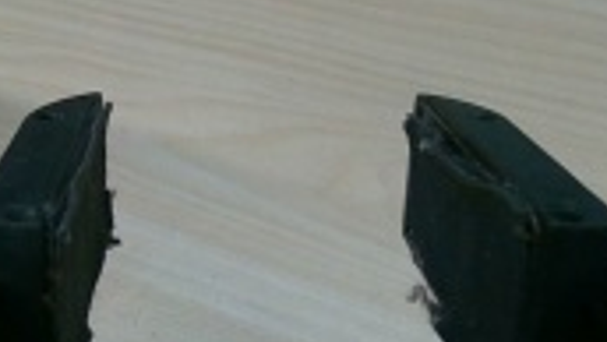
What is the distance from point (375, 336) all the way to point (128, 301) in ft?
0.24

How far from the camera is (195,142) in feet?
0.88

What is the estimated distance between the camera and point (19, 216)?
0.232 ft

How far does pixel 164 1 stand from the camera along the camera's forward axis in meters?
0.32

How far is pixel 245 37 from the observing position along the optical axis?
30.3 centimetres

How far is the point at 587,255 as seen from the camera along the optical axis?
0.07 meters

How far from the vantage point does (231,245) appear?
241mm

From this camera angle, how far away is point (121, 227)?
24.5 cm

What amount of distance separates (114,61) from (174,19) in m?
0.03

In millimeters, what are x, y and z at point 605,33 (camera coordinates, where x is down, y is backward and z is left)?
(-53, -305, -112)

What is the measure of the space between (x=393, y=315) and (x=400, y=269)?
15 millimetres

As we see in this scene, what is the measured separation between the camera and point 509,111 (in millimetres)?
279

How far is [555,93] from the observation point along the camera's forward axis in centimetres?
28.5

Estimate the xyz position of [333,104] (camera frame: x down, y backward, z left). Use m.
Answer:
(-0.025, -0.280, -0.010)

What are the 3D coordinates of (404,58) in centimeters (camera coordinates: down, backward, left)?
(-4.3, -29.6, -3.7)
